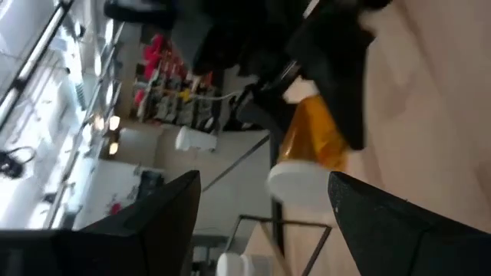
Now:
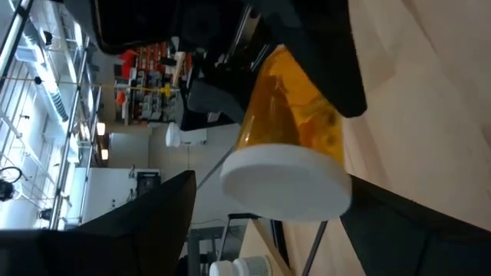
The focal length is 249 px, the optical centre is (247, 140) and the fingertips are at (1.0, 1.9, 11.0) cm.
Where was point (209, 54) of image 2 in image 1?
[258, 81]
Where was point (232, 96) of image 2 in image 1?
[269, 115]
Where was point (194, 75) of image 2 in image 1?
[244, 95]
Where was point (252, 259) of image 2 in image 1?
[256, 257]
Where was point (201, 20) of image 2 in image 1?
[265, 63]
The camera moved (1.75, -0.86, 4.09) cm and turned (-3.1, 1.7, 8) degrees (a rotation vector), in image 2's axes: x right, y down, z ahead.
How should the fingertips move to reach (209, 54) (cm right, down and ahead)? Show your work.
In image 1: (258, 81)
Lens distortion: small
With the camera's turn undone = (258, 81) rotated by (3.1, -1.7, -8) degrees = (241, 66)
Shift in x = 241 - 209 = 32 px
Pixels from centre = 241 - 247 = -6 px
Depth = (focal length * move right - pixels from centre * move ahead) / shift = (249 * 1.75 - (-6) * 4.09) / 32 = (435.75 - (-24.54)) / 32 = 460.29 / 32 = 14.4 cm
Right of the camera = (x - centre x) * depth / focal length = (209 - 247) * 14.4 / 249 = -2.2 cm
Down from the camera = (y - centre y) * depth / focal length = (54 - 140) * 14.4 / 249 = -5.0 cm
Offset = (right, down, depth) - fingertips = (-2.2, -5.0, 14.4) - (1.0, 1.9, 11.0) = (-3.2, -6.9, 3.4) cm
Between the fingers? no
